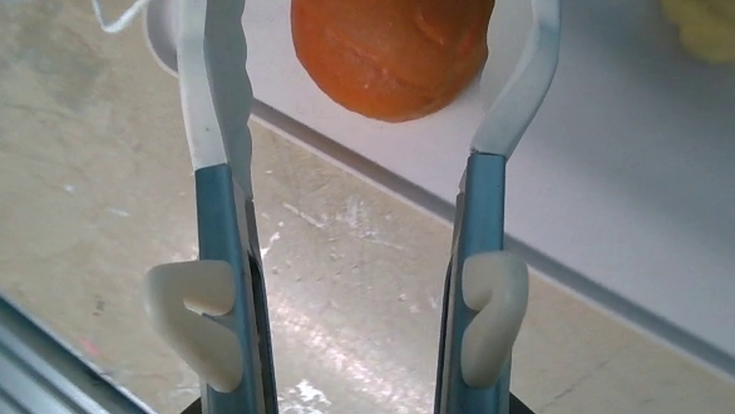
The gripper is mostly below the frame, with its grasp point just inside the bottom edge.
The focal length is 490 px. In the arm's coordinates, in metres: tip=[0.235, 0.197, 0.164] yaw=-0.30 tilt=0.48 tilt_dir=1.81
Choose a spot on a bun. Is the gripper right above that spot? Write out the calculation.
Bun: at (390, 19)
Spot straight below the gripper: (439, 283)
Offset right in the image ~ -0.015 m
Offset up in the image ~ 0.115 m
Image right, in the arm's axes = (cos(yaw), sin(yaw)) = (cos(-0.30), sin(-0.30)) = (0.955, -0.296)
Image up, in the arm's axes = (-sin(yaw), cos(yaw)) = (0.296, 0.955)
Move = offset right * image right + offset up * image up = -0.015 * (0.955, -0.296) + 0.115 * (0.296, 0.955) = (0.020, 0.114) m
Goal = tip + move = (0.235, 0.197) + (0.020, 0.114) = (0.255, 0.311) m
Length of the move = sqrt(0.020**2 + 0.114**2) = 0.116 m
Lined up (within 0.02 m)? 0.116 >= 0.02, so no
